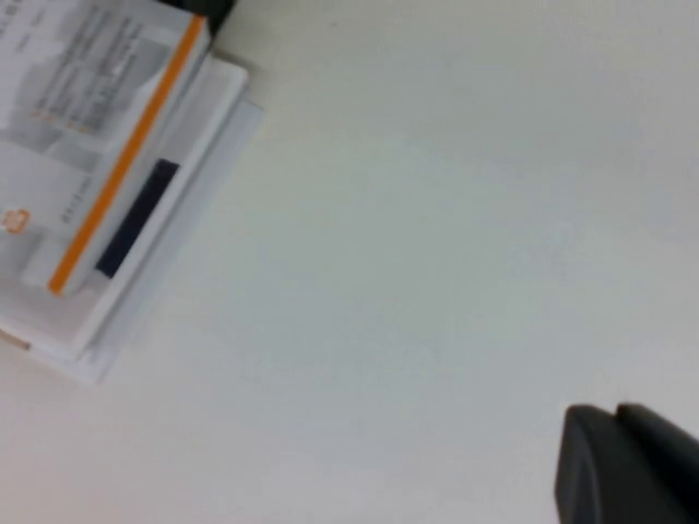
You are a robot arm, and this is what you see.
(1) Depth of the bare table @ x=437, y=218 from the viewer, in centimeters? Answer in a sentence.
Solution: The depth of the bare table @ x=437, y=218 is 44.4 cm.
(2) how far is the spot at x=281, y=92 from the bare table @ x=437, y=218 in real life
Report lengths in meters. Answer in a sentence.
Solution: The distance separating the bare table @ x=437, y=218 and the spot at x=281, y=92 is roughly 0.141 m.
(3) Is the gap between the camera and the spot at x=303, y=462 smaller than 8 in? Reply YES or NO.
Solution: NO
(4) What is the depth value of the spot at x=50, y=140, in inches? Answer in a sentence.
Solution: The spot at x=50, y=140 lies at roughly 15.1 in from the camera.
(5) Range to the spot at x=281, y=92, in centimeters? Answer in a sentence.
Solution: In camera coordinates, the spot at x=281, y=92 has a depth of 46.5 cm.
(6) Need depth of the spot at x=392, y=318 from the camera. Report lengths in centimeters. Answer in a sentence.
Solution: The spot at x=392, y=318 appears at a camera distance of 42.1 cm.
